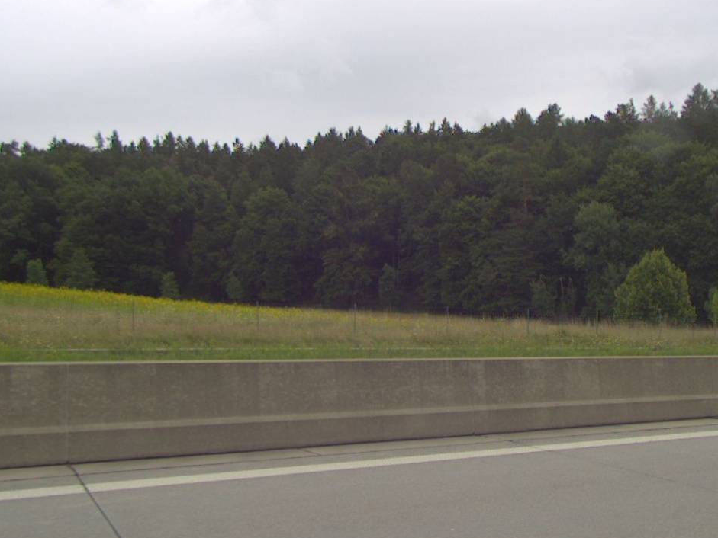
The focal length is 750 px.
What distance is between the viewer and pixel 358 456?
7.65 m

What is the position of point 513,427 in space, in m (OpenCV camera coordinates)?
(2.07, 2.03, 9.83)

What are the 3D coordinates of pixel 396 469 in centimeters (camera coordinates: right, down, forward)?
(36, 181, 694)

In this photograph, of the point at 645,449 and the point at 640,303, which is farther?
the point at 640,303

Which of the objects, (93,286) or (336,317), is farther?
(93,286)

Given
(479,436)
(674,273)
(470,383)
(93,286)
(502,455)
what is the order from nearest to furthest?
1. (502,455)
2. (479,436)
3. (470,383)
4. (674,273)
5. (93,286)

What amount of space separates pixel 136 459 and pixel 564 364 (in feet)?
20.5

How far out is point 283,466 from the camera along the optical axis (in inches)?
278

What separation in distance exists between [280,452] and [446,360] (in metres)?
2.97

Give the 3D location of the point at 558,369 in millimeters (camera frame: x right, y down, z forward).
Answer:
(2889, 1407, 10720)

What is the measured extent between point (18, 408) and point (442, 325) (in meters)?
30.0

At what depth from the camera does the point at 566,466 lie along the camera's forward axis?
722 cm

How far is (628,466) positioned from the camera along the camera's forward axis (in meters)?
7.35

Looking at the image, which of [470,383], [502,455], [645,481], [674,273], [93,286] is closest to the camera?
[645,481]

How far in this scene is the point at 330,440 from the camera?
8.67 meters

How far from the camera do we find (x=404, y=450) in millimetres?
7929

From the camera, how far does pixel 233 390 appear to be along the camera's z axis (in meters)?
8.46

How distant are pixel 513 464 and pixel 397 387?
2.37 metres

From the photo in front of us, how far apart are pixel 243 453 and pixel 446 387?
3195mm

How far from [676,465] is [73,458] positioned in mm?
6075

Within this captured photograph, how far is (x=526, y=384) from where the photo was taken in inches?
412

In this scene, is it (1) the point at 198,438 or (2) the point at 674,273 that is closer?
(1) the point at 198,438

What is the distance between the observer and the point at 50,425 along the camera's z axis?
7.50m
